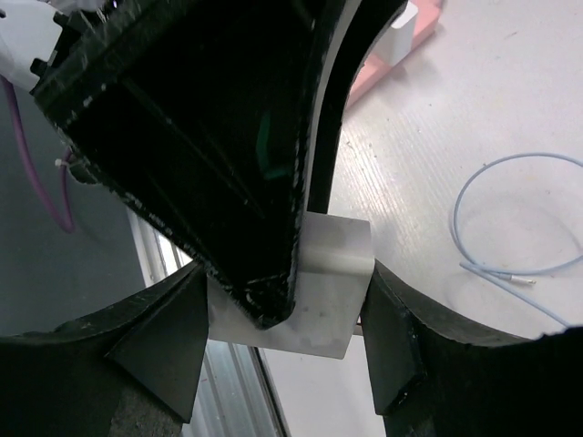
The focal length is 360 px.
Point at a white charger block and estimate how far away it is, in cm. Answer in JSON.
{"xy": [393, 45], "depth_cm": 35.2}
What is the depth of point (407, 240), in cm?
36.0
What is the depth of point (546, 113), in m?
0.369
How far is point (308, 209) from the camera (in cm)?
16.9
